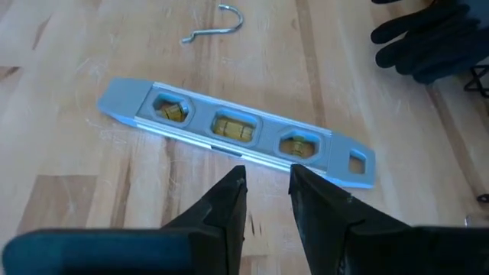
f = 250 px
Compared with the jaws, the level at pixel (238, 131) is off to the left.
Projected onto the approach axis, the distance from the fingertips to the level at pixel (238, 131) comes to 0.091 m.
